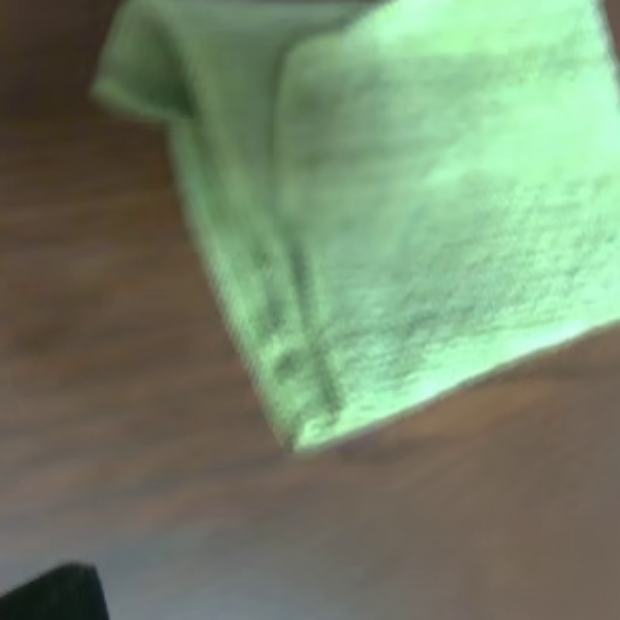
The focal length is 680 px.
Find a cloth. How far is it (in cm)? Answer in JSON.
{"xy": [410, 180], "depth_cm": 19.9}
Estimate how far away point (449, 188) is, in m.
0.21
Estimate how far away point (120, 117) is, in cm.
20.3
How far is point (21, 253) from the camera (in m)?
0.19
